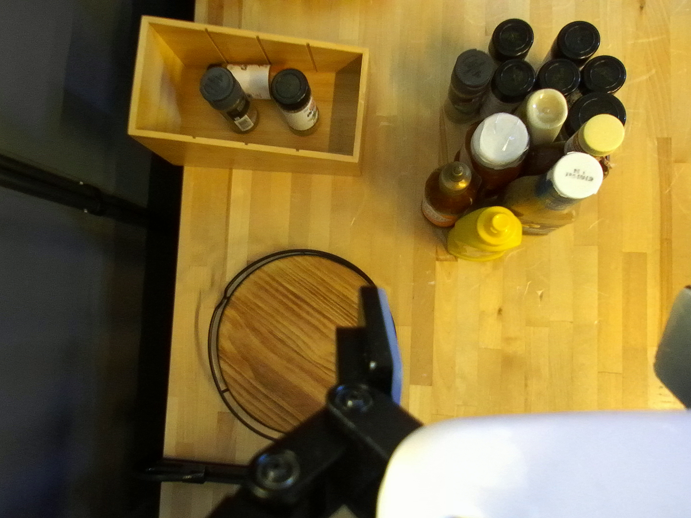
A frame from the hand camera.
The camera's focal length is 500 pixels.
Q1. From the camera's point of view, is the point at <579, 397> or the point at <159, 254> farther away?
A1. point at <159, 254>

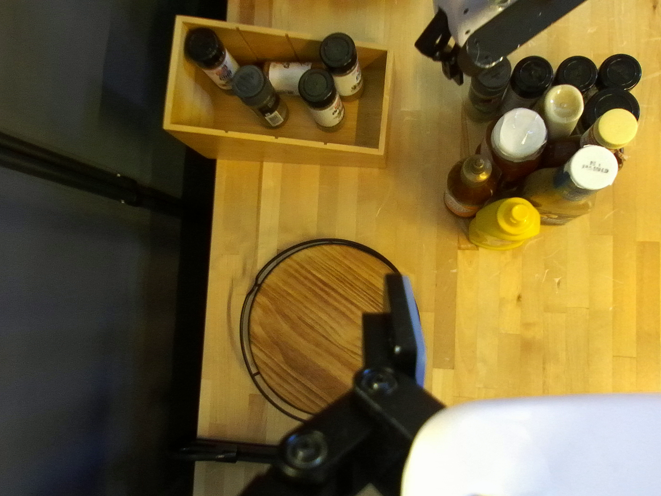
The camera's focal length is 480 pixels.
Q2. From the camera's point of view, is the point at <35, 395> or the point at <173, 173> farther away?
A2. point at <173, 173>

